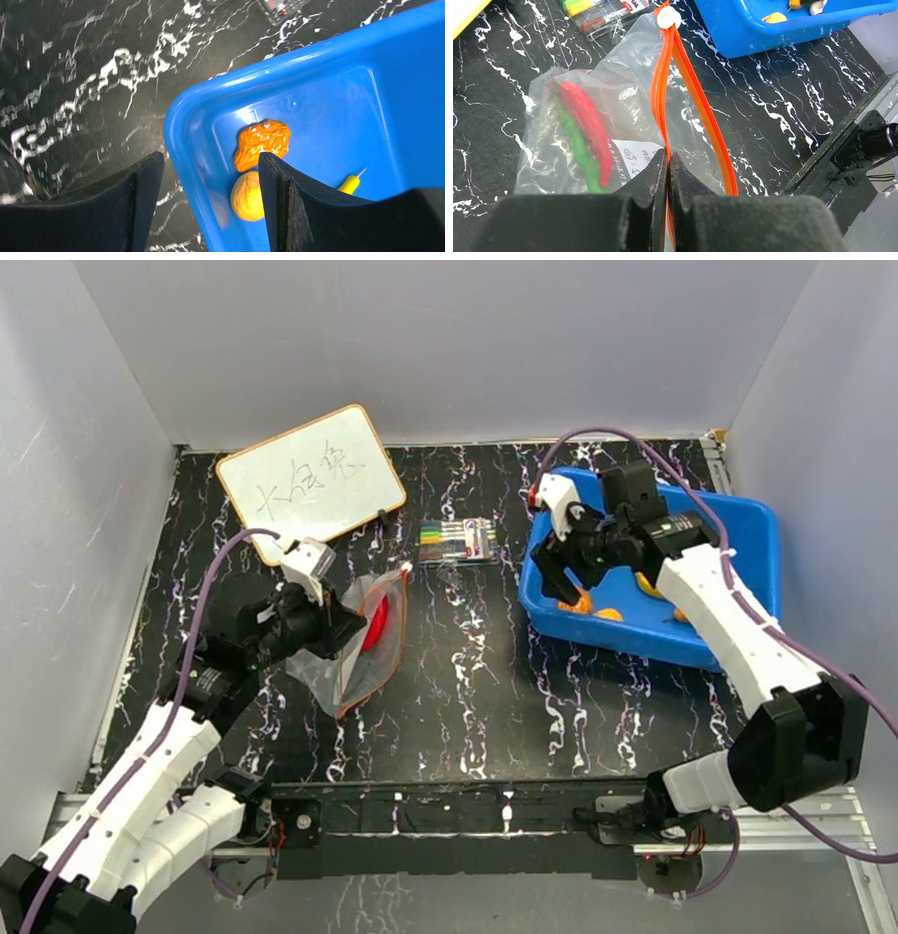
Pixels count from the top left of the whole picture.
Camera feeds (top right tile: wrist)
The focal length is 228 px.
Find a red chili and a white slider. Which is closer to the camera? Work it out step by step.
Red chili: pixel (590, 123), depth ≈ 31.8 cm
White slider: pixel (667, 18), depth ≈ 15.9 cm
Depths: 15.9 < 31.8
Closer to the camera: white slider
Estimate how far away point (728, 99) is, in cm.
40.8
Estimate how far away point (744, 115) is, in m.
0.409
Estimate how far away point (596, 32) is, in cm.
36.3
